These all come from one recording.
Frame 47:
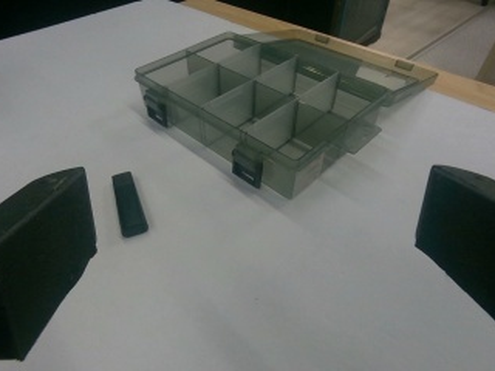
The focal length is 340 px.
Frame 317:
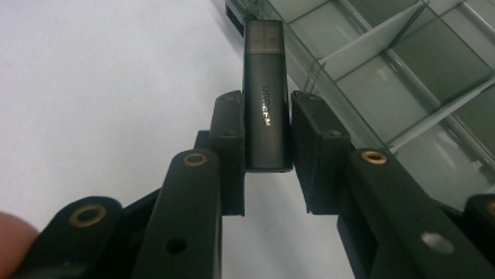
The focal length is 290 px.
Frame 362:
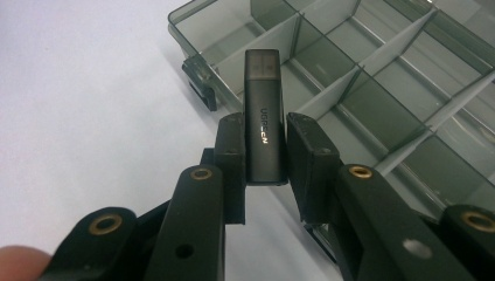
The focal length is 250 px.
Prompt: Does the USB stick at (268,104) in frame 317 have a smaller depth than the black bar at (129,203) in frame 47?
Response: Yes

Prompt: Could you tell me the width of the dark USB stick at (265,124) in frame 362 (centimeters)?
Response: 1.5 cm

